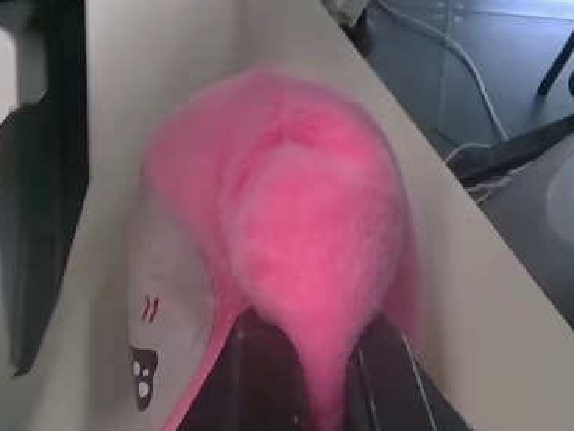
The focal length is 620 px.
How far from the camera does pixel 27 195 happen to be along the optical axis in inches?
5.40

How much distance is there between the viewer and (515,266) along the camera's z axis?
177 millimetres

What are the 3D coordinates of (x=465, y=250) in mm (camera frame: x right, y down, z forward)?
(52, 11, 180)

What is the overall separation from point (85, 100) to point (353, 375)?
0.11 m

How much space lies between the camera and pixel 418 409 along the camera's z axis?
65 mm

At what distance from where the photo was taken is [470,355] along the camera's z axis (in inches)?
6.29

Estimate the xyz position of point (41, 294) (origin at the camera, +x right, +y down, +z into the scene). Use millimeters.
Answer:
(-57, 18, 140)

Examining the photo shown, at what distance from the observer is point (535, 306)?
0.17 m

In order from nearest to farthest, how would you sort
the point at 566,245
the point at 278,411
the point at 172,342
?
the point at 278,411, the point at 172,342, the point at 566,245

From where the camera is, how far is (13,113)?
138 millimetres

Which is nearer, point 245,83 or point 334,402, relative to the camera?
point 334,402

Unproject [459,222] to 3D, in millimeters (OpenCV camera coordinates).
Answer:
(51, 2, 187)

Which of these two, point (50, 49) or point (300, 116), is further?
point (50, 49)

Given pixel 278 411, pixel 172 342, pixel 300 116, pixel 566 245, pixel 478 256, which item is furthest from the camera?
pixel 566 245

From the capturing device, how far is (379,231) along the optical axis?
0.260 feet

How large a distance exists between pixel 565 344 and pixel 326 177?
0.366ft

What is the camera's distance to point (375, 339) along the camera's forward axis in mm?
72

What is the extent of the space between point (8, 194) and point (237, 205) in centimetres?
7.9

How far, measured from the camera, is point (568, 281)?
31.4cm

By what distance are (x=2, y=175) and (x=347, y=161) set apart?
9.2cm

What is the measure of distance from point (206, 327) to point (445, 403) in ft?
0.18

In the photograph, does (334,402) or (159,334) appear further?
(159,334)

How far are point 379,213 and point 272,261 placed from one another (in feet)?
0.05
